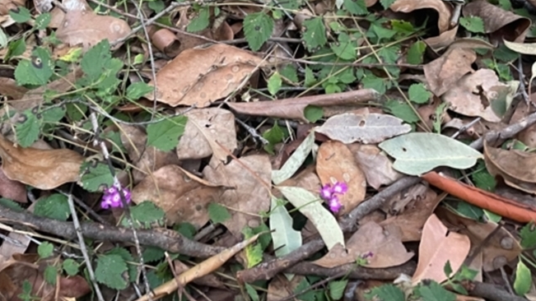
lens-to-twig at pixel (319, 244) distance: 0.764 m
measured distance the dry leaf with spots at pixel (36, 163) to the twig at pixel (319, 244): 0.245 m
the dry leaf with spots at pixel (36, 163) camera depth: 0.797 m
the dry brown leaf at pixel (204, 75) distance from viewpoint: 0.858 m
